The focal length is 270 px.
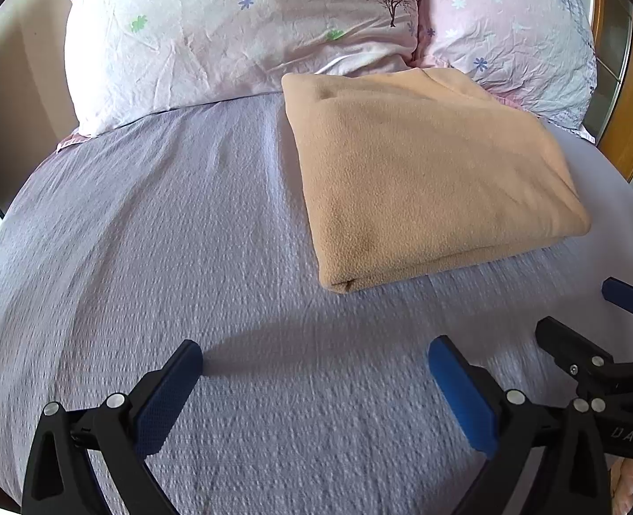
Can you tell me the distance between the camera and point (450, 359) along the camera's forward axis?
90 millimetres

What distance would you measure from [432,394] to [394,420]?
0.069 feet

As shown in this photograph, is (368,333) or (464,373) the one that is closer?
(464,373)

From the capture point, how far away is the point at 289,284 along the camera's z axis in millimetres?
137

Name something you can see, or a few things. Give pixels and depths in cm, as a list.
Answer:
- tan fleece garment (427, 170): 13.1 cm
- lilac bed sheet (162, 250): 15.1 cm

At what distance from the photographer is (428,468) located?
0.080m

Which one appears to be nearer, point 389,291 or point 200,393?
point 200,393

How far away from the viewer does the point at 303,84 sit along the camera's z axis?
0.206 metres

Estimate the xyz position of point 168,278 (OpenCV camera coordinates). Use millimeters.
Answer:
(-83, 12, 138)

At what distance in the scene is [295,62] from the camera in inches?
10.80

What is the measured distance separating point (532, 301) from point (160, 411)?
194mm

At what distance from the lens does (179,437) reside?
0.088 metres

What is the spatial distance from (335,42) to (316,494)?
1.327 feet

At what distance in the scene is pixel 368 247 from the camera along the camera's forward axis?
0.120 meters

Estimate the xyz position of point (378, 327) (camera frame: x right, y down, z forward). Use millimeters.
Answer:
(29, 32, 122)

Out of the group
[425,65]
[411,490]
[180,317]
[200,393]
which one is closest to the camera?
[411,490]

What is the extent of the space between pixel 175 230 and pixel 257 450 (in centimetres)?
13.7

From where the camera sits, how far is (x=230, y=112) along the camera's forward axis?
272mm
